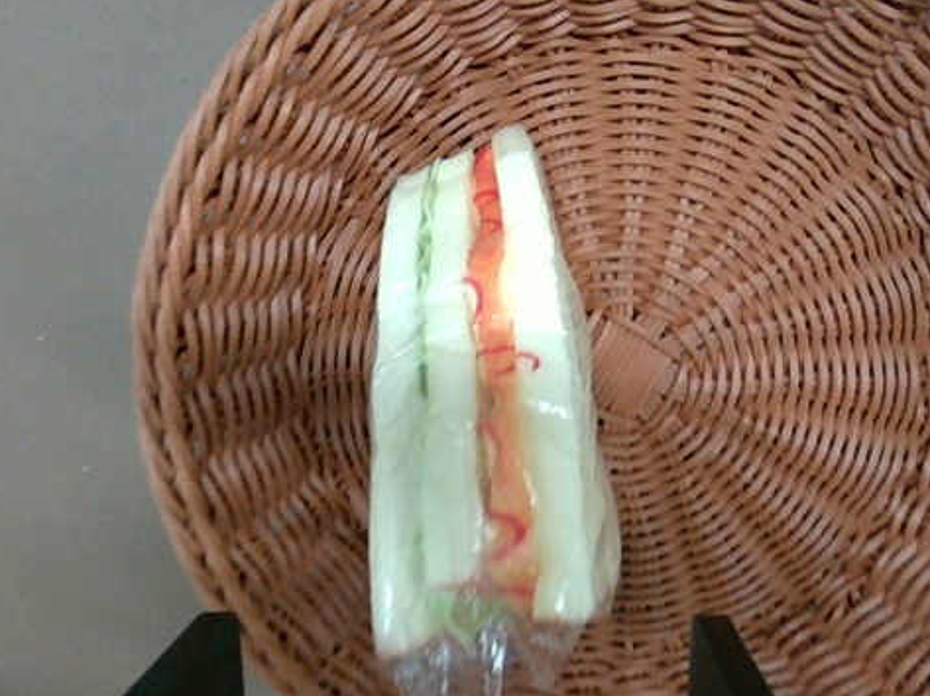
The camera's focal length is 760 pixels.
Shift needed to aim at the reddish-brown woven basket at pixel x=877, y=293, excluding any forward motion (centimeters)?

right 12.9 cm and up 6.6 cm

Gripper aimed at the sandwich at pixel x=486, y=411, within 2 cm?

no

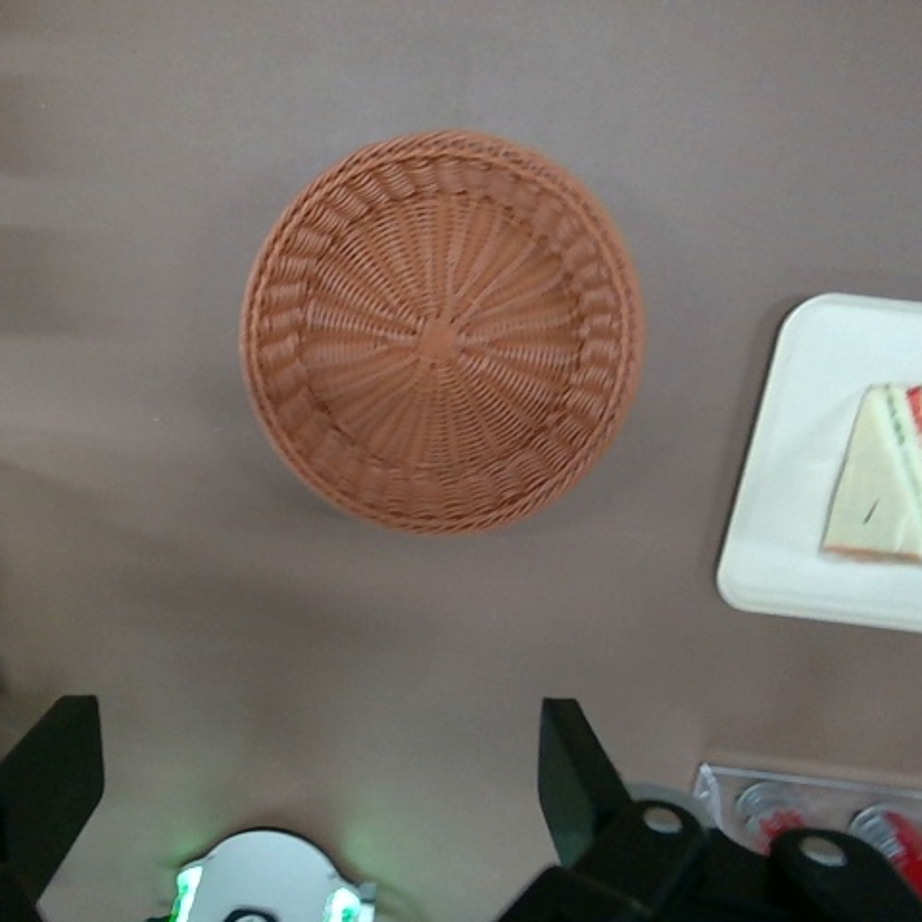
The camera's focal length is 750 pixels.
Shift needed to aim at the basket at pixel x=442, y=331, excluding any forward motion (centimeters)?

right 6.2 cm and up 9.0 cm

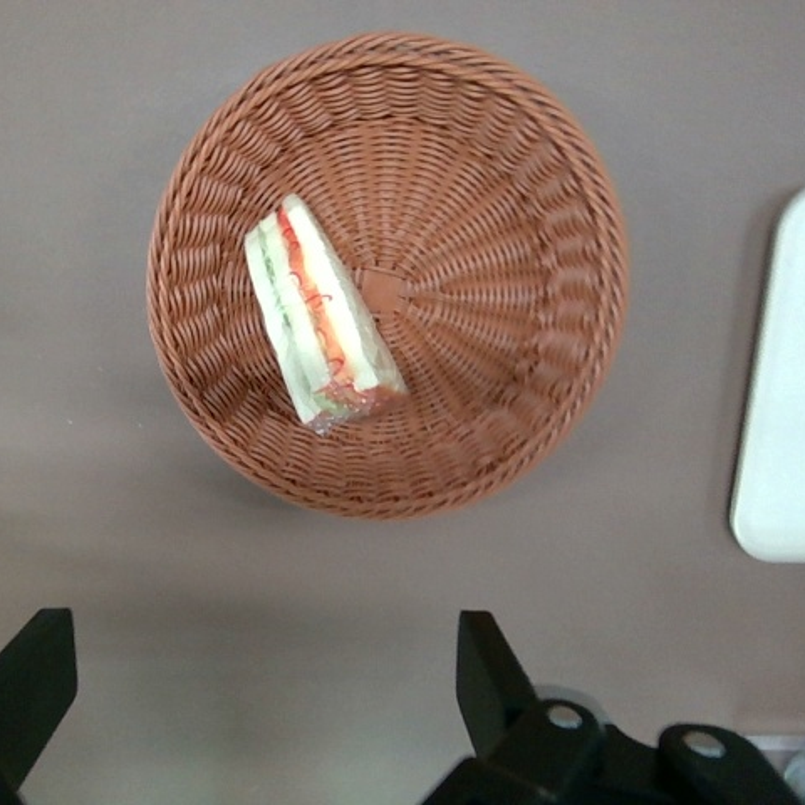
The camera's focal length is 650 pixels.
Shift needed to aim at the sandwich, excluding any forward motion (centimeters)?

right 1.1 cm and up 6.5 cm

